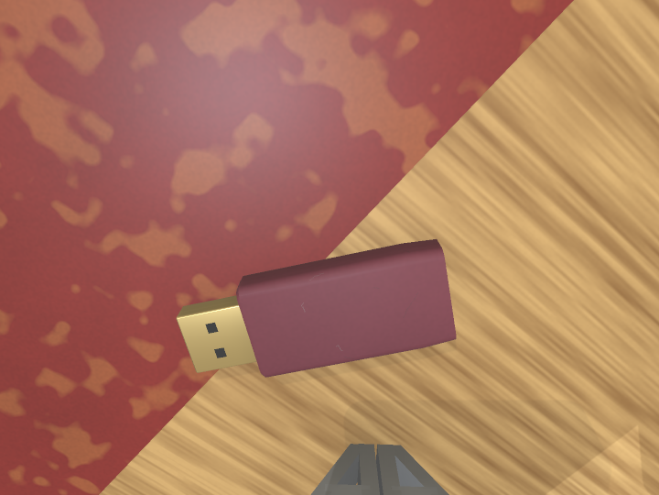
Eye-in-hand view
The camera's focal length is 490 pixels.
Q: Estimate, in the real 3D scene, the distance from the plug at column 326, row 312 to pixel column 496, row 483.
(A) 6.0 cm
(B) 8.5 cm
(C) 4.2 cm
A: (A)
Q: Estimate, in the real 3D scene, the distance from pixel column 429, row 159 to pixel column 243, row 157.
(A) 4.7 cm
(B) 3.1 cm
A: (B)
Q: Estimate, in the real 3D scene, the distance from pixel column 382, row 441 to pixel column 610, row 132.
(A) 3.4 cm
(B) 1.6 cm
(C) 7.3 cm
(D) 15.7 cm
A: (C)
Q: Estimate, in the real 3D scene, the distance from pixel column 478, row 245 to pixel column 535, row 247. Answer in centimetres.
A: 1.0 cm
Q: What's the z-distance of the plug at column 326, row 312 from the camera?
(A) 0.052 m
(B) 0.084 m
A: (B)
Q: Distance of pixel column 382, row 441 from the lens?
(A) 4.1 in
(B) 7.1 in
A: (A)
